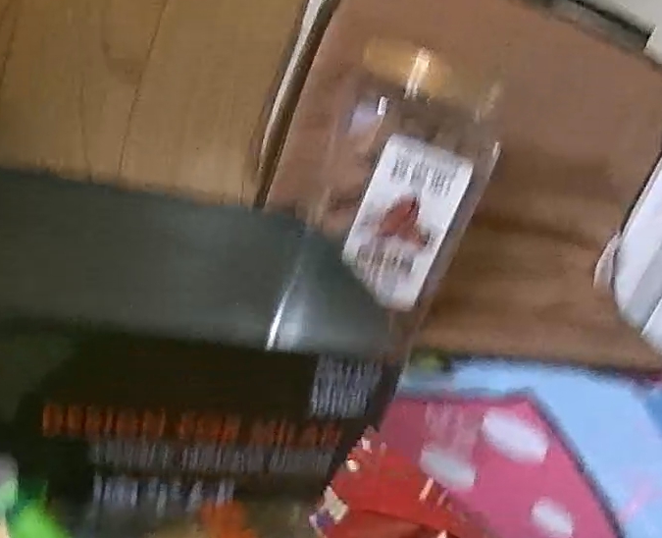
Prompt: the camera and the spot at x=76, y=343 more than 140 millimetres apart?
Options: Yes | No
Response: Yes

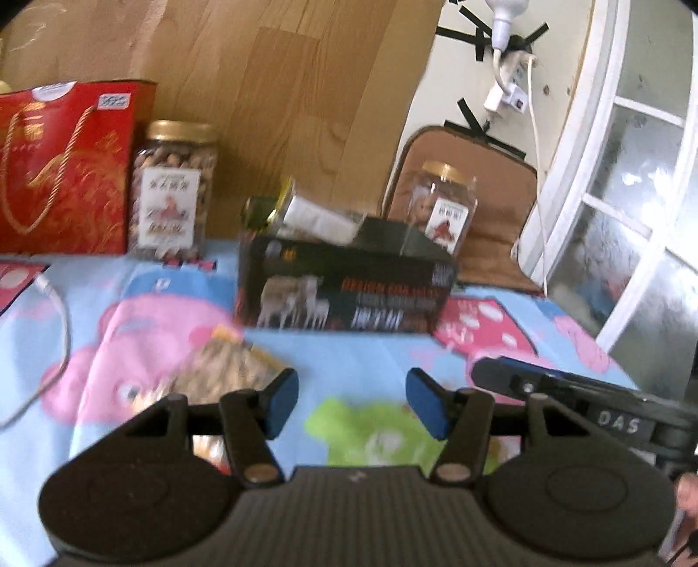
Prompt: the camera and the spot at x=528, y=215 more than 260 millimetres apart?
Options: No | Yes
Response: Yes

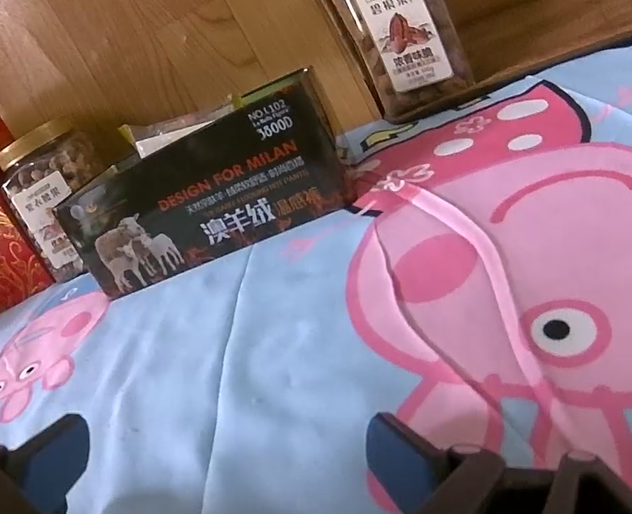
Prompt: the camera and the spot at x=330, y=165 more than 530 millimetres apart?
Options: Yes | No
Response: No

